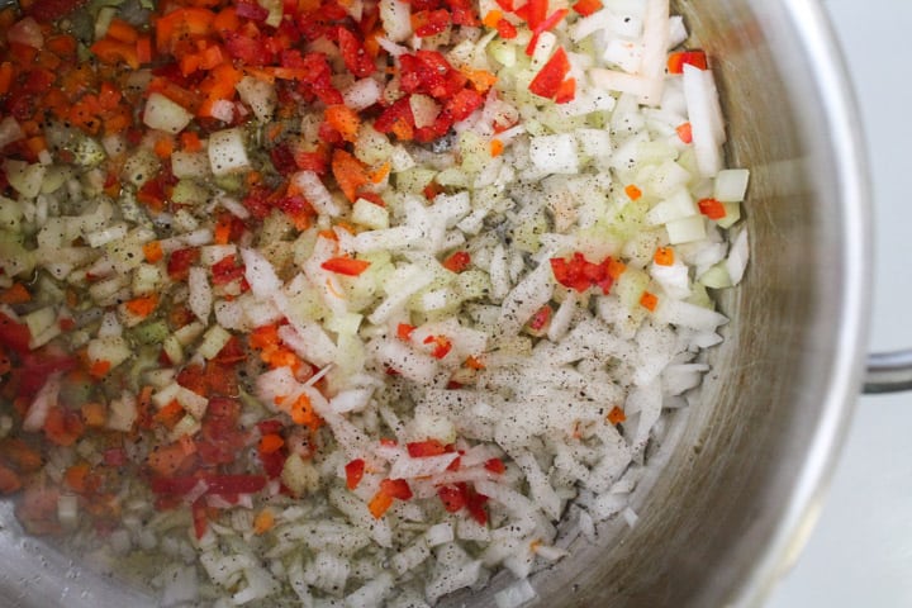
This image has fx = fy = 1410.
camera depth of the white onion piece seen at (43, 403): 36 centimeters
